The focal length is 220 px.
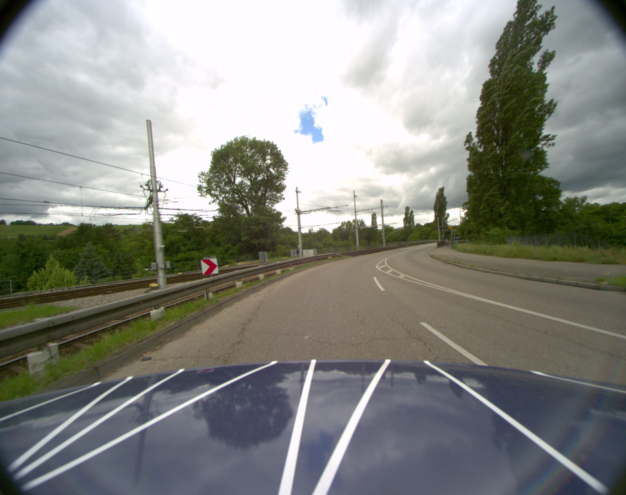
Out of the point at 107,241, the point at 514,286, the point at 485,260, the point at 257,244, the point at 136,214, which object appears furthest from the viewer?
the point at 107,241

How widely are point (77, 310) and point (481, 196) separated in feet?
120

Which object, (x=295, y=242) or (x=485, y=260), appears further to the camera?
(x=295, y=242)

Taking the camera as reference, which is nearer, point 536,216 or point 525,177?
point 525,177

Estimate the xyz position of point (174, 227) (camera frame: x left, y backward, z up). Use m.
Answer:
(30.26, -47.44, 4.89)

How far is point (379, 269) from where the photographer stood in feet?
45.7

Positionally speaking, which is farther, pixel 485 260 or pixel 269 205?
pixel 269 205

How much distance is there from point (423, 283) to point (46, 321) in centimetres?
1651

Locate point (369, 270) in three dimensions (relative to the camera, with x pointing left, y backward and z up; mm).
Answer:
(-3442, -13643, -1252)

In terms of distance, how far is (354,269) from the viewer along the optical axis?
1436 cm

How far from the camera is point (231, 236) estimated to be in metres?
45.3

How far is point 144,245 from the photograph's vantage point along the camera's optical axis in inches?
1866

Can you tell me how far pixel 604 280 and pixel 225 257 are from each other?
145 feet

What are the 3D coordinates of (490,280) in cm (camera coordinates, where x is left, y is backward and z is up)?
(-739, -919, -128)

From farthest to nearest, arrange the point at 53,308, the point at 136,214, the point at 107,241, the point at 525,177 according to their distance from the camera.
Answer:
the point at 107,241
the point at 525,177
the point at 136,214
the point at 53,308

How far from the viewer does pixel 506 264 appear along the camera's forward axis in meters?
12.6

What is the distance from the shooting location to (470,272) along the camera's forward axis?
37.9 ft

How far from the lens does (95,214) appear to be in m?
15.4

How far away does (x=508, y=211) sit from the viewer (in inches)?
973

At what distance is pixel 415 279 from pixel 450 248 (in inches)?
1004

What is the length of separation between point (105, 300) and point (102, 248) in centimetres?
8311

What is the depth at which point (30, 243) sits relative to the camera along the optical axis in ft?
163

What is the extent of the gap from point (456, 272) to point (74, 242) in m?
110
